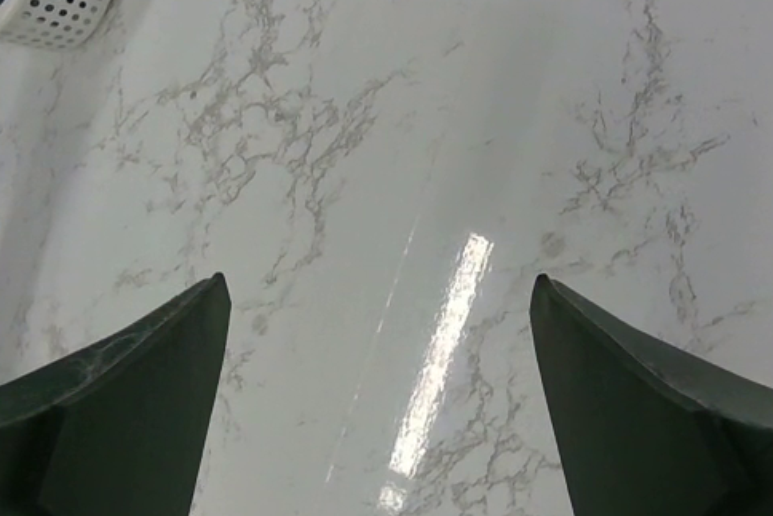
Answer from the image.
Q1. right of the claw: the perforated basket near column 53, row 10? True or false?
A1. false

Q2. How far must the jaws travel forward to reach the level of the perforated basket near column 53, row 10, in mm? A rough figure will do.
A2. 332 millimetres

